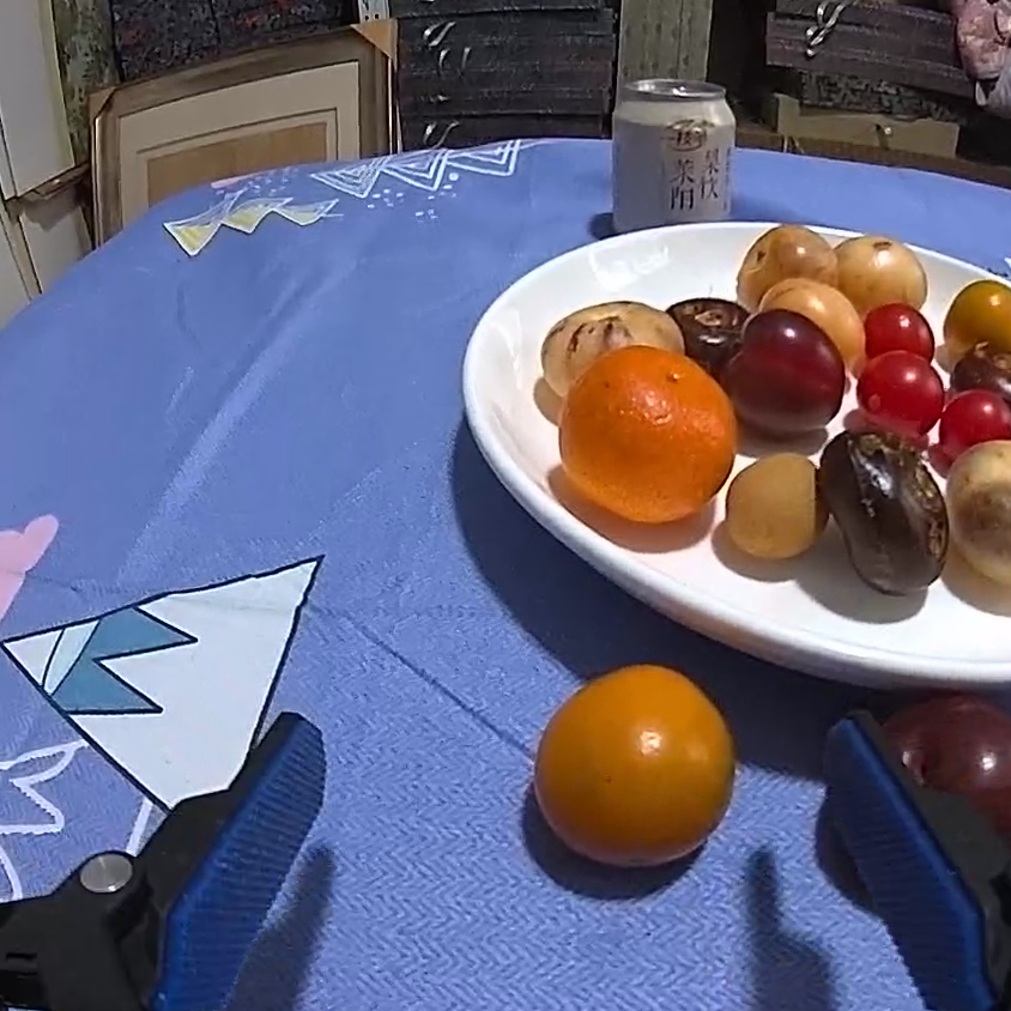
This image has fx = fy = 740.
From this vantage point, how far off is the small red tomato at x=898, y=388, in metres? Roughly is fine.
Roughly 0.22 metres from the viewpoint.
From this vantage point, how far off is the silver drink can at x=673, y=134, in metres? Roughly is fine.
Roughly 0.33 metres from the viewpoint.
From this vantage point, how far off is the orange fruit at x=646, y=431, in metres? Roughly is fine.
Roughly 0.18 metres from the viewpoint.
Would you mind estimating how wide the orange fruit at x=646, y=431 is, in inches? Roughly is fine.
2 inches, roughly.
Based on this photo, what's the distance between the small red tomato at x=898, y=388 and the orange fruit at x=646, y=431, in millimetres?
About 100 millimetres, straight-line.
